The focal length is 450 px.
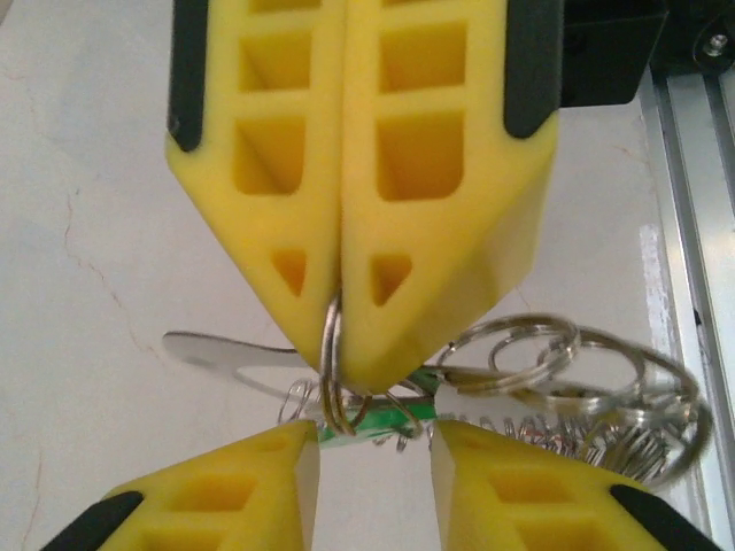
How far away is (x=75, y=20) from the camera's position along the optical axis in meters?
0.532

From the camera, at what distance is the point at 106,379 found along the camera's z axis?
0.337m

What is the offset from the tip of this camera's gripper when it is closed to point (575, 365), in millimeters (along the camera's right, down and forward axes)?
(118, 17, 165)

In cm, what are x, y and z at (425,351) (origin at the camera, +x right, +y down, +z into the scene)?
(0.8, 1.1, 6.4)

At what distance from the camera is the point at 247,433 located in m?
0.293

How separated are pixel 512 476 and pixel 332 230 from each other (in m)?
0.049

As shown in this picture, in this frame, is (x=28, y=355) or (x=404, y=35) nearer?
(x=404, y=35)

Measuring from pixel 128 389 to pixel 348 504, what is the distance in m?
0.184

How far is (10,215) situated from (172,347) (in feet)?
0.828

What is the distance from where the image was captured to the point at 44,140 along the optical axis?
0.462m

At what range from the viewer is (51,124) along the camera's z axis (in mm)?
469

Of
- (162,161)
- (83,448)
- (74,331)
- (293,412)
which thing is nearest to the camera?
(293,412)

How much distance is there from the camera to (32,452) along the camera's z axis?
0.330 metres

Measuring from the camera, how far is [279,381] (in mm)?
300

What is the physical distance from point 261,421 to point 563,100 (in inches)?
10.23

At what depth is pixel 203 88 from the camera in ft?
0.198

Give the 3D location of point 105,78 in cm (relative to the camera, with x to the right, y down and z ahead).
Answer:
(-27.9, -20.8, 47.4)

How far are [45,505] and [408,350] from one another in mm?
374

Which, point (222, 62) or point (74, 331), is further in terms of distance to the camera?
point (74, 331)

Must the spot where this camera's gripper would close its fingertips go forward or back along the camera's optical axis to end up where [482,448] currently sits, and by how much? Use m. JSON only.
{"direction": "back", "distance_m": 0.017}

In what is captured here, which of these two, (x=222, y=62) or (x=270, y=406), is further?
(x=270, y=406)

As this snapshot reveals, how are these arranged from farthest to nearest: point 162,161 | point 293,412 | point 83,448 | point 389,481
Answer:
point 162,161
point 83,448
point 293,412
point 389,481

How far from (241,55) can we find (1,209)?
0.513 m

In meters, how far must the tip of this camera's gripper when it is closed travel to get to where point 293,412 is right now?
0.205

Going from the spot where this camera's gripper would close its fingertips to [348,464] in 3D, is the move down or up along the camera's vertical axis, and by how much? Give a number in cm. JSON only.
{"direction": "down", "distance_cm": 7.9}

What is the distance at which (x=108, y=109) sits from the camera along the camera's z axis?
1.486 ft

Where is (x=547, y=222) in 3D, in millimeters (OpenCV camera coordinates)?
(116, -34, 292)
